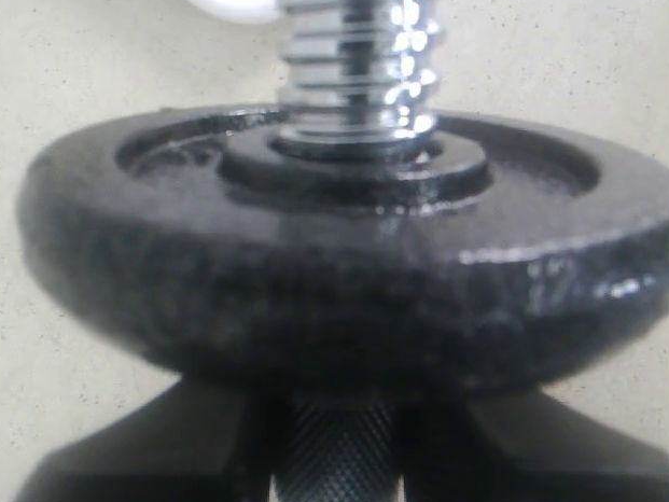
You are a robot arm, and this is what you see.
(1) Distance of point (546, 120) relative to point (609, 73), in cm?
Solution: 3.4 centimetres
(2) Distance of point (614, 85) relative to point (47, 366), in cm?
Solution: 25.2 centimetres
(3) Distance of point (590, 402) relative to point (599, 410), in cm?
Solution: 0.4 centimetres
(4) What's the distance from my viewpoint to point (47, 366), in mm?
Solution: 208 millimetres
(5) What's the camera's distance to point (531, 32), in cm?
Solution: 22.2 centimetres
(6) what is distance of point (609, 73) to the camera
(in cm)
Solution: 21.9 centimetres
